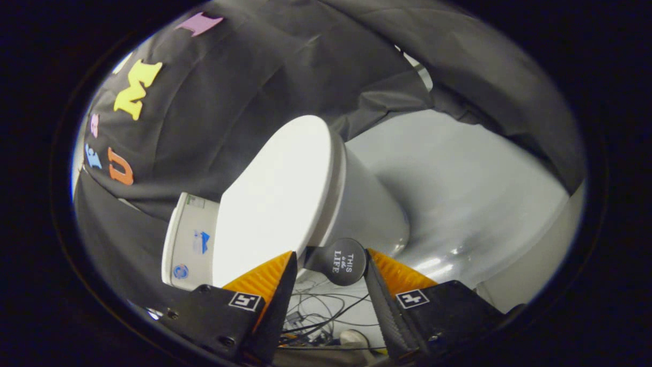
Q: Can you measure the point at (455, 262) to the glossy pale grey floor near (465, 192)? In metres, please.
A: 0.229 metres.
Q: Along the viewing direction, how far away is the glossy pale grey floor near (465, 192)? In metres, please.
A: 0.378 metres.
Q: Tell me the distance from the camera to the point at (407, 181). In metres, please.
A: 0.545 metres.
